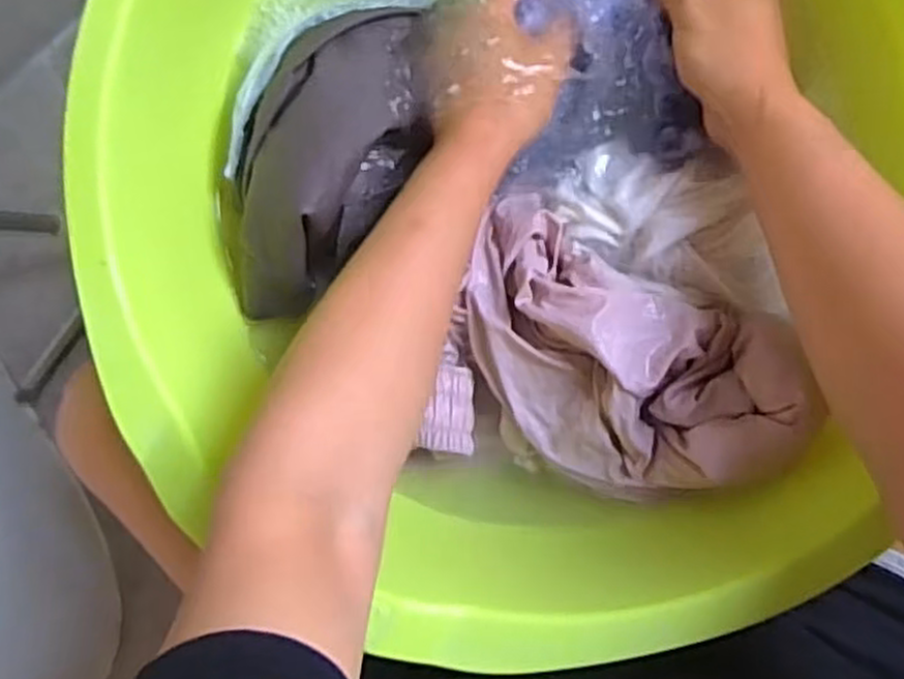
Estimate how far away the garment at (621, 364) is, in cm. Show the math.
Edge pixels: (454, 311), (825, 414)
Actual size ~ 20.3 cm
Apparent size = sqrt((825 - 454)**2 + (414 - 311)**2) = 385 px
Focal length ~ 800 px
Distance from the camera = focal length * actual size / apparent size = 800 * 20.3 / 385 = 42.2 cm
